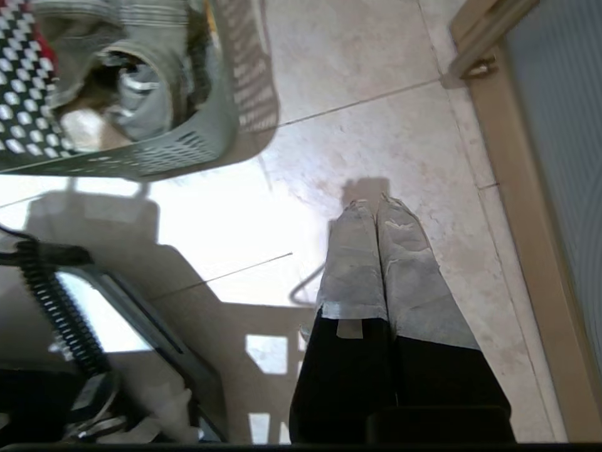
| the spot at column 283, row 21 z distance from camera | 662 millimetres |
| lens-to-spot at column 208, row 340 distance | 653 millimetres |
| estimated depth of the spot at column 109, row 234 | 662 millimetres |
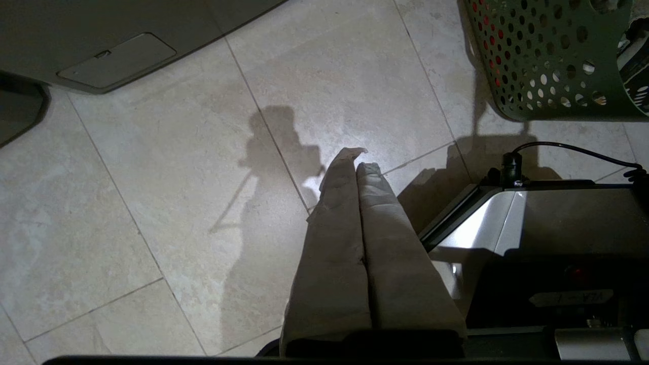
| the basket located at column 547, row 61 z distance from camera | 485 millimetres |
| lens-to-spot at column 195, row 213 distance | 747 millimetres |
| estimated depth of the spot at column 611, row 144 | 695 millimetres |
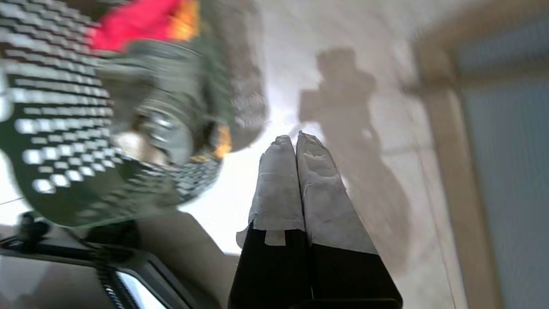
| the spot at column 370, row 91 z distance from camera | 665 millimetres |
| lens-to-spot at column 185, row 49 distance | 521 millimetres |
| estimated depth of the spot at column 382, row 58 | 659 millimetres |
